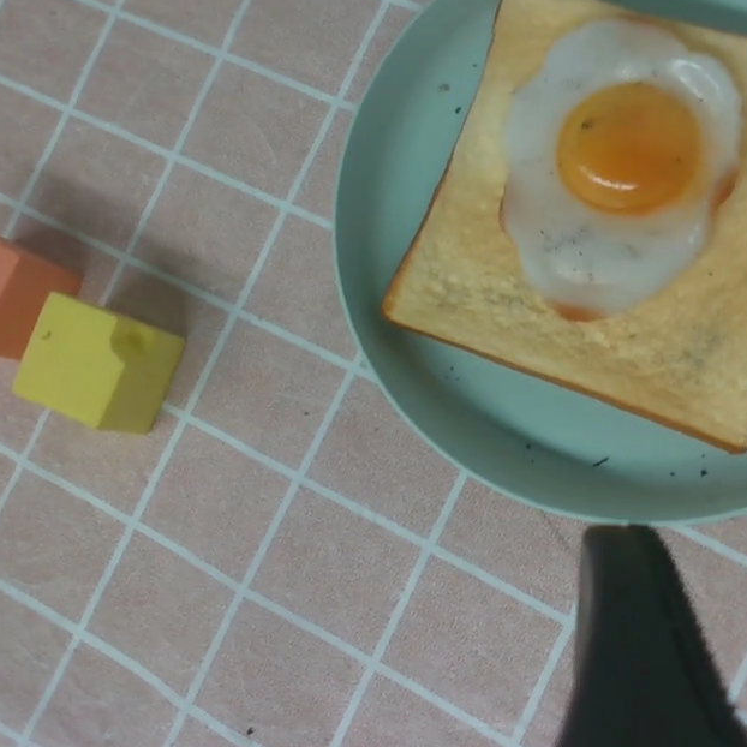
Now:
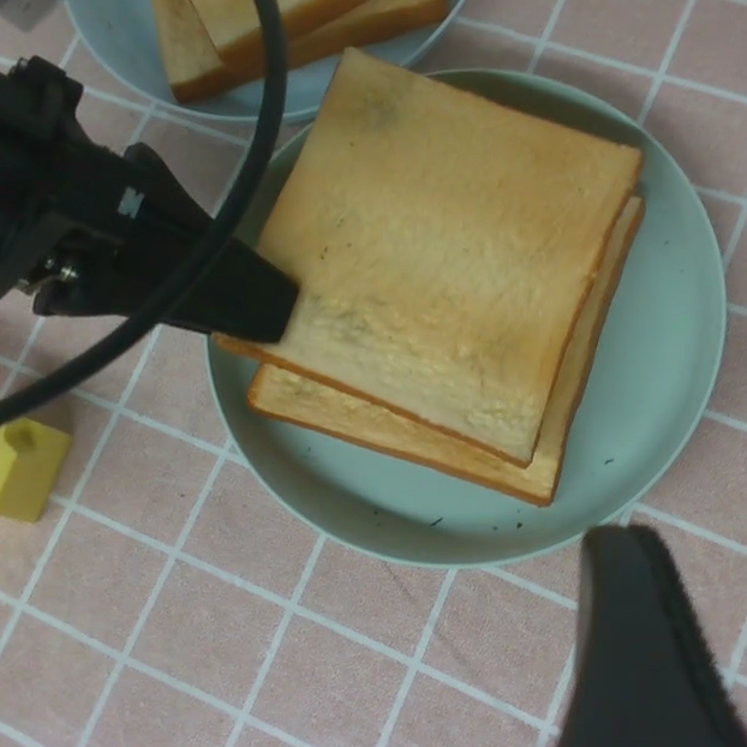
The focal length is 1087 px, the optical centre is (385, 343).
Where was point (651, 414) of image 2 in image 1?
out of view
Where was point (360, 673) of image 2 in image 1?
[507, 628]
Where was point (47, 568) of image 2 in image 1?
[159, 485]
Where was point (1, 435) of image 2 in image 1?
[107, 340]
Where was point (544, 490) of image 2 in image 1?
[739, 437]
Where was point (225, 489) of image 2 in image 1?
[354, 409]
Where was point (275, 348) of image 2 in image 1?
[420, 252]
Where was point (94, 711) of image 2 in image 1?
[210, 645]
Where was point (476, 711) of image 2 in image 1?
hidden
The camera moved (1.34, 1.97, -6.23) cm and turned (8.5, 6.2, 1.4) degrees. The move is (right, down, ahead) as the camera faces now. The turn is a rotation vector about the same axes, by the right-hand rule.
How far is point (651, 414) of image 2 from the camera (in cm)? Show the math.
Match in image 1: out of view, so can't triangulate
Depth by eye: about 38.3 cm
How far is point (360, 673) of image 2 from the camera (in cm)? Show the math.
Match in image 1: (507, 628)
Lens distortion: small
With the camera's turn undone = (507, 628) rotated by (-8.5, -6.2, -1.4) degrees = (401, 804)
Shift in y = 804 - 673 = 131 px
Pixels from centre = 804 - 343 = 461 px
Depth = (focal length * move down - pixels from centre * move ahead) / shift = (1087 * 1.97 - 461 * (-6.23)) / 131 = (2141.39 - (-2872.03)) / 131 = 5013.42 / 131 = 38.3 cm
